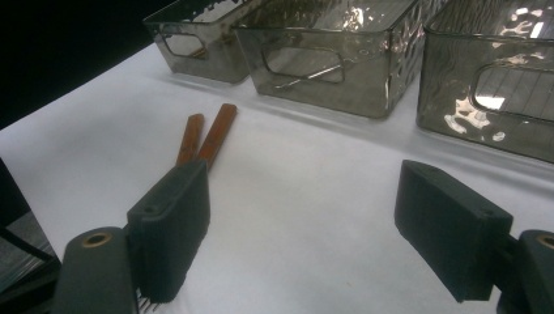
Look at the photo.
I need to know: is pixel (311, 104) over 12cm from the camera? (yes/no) Yes
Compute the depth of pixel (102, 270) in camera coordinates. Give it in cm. 5.4cm
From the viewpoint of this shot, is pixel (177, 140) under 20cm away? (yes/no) No
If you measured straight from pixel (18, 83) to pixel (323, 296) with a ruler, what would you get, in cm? 70.4cm
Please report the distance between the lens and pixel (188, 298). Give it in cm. 17.4cm
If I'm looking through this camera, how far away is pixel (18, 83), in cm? 55.7cm
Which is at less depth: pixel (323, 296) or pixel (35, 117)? Pixel (323, 296)
